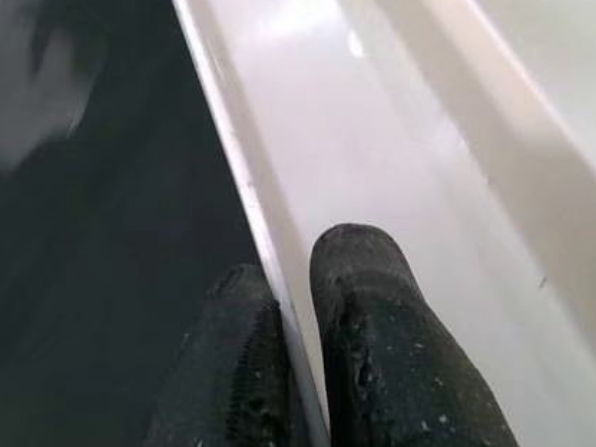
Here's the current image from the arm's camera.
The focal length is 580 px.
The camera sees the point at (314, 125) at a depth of sixteen centimetres.
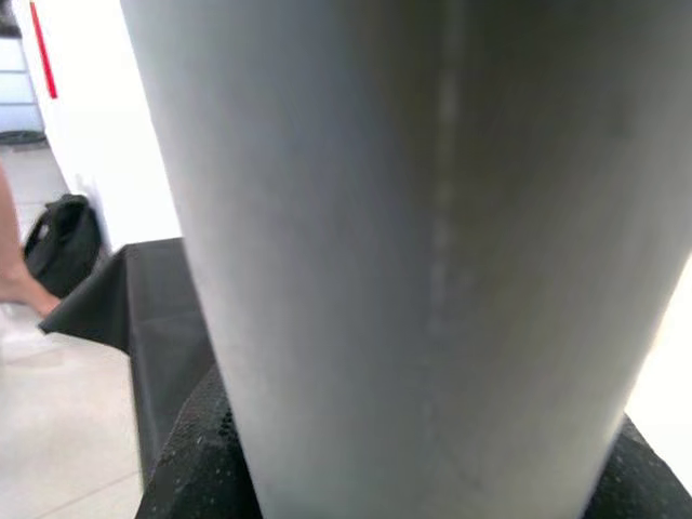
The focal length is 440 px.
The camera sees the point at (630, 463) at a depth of seven centimetres.
